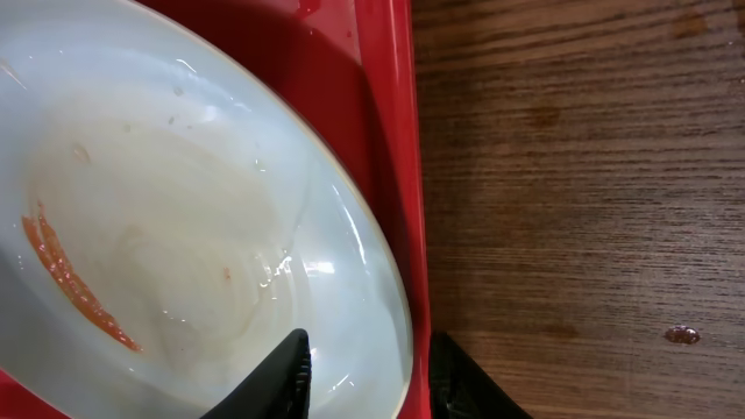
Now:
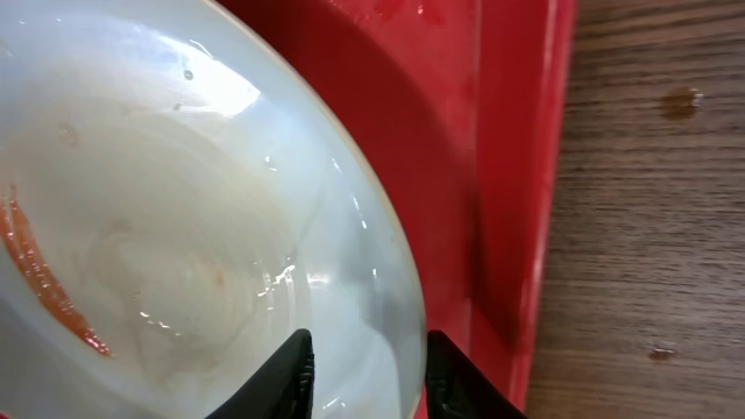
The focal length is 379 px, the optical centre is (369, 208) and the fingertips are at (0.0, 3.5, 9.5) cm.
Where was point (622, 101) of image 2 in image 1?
[495, 113]
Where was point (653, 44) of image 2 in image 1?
[514, 63]
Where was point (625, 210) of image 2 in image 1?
[512, 207]
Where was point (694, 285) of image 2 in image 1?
[581, 273]
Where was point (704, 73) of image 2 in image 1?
[560, 88]
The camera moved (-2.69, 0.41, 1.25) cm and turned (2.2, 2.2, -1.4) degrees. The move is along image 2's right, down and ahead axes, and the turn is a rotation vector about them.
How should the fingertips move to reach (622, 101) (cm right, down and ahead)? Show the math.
In image 1: (495, 113)
Lens distortion: small
With the camera's turn undone = (495, 113) rotated by (-2.2, -2.2, 1.4) degrees = (480, 132)
Shift in x = 480 - 622 = -142 px
Pixels from centre = 480 - 369 = 111 px
Depth = (focal length * move right - pixels from centre * move ahead) / shift = (379 * (-2.69) - 111 * 1.25) / (-142) = (-1019.51 - 138.75) / (-142) = -1158.26 / (-142) = 8.2 cm
Right of the camera = (x - centre x) * depth / focal length = (622 - 369) * 8.2 / 379 = 5.5 cm
Down from the camera = (y - centre y) * depth / focal length = (101 - 208) * 8.2 / 379 = -2.3 cm
From the fingertips = (right, down, depth) - fingertips = (5.5, -2.3, 8.2) - (0.0, 3.5, 9.5) = (5.5, -5.8, -1.3) cm
Between the fingers? no
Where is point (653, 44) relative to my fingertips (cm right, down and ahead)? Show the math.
In image 1: (514, 63)
Lens distortion: small
With the camera's turn undone = (514, 63) rotated by (-2.2, -2.2, 1.4) degrees = (499, 85)
Shift in x = 499 - 653 = -154 px
Pixels from centre = 499 - 369 = 130 px
Depth = (focal length * move right - pixels from centre * move ahead) / shift = (379 * (-2.69) - 130 * 1.25) / (-154) = (-1019.51 - 162.5) / (-154) = -1182.01 / (-154) = 7.7 cm
Right of the camera = (x - centre x) * depth / focal length = (653 - 369) * 7.7 / 379 = 5.8 cm
Down from the camera = (y - centre y) * depth / focal length = (44 - 208) * 7.7 / 379 = -3.3 cm
From the fingertips = (right, down, depth) - fingertips = (5.8, -3.3, 7.7) - (0.0, 3.5, 9.5) = (5.8, -6.8, -1.8) cm
Between the fingers? no
